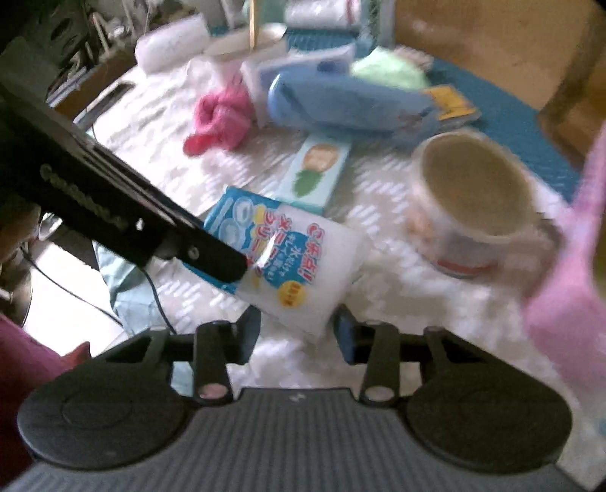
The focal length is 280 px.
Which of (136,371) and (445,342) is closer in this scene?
(136,371)

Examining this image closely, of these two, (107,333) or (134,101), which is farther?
(134,101)

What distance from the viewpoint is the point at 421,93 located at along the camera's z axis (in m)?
0.19

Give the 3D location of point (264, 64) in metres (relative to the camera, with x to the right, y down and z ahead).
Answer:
(-0.031, -0.155, 0.206)

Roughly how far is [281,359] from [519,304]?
0.545 feet

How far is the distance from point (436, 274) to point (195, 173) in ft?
0.74

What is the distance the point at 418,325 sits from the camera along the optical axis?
0.525 feet

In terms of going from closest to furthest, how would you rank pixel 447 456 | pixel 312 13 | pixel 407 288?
1. pixel 447 456
2. pixel 407 288
3. pixel 312 13

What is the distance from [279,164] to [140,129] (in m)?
0.23

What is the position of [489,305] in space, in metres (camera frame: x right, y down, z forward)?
(0.125, 0.040, 0.155)

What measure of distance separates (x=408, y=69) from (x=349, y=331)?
0.30m

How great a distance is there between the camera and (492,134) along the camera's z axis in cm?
22.8

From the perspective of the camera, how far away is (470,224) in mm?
130

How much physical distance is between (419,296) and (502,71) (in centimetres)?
38.6

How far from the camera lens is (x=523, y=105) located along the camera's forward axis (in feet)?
0.85

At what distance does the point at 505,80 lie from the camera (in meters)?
0.28

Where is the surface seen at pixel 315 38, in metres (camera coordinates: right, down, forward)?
(0.024, -0.346, 0.381)

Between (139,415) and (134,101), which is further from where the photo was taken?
(134,101)

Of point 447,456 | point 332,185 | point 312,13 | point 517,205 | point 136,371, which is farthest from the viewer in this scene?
point 312,13

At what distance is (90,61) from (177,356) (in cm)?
95.8

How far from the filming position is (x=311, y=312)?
137mm

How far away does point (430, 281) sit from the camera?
6.73 inches

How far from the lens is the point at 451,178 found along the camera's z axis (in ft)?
0.48
